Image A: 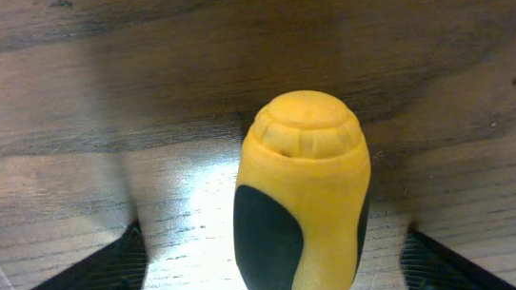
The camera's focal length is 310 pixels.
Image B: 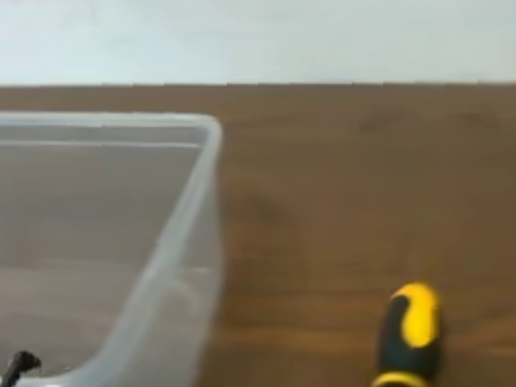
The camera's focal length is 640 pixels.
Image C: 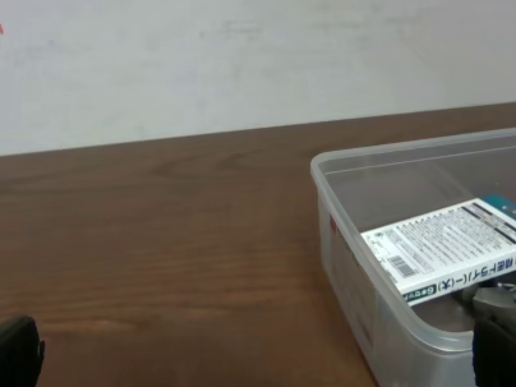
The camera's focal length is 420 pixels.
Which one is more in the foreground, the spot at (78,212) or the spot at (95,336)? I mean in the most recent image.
I'd say the spot at (95,336).

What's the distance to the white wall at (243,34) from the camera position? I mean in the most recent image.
52.5 cm from the camera.

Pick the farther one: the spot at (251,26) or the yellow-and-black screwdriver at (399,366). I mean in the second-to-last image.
I'd go with the spot at (251,26).

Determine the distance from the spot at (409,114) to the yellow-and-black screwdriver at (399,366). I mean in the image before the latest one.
Just about 31.7 cm.

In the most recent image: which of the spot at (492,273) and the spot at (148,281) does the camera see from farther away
The spot at (148,281), by depth.

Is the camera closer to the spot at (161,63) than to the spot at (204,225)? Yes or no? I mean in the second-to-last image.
no

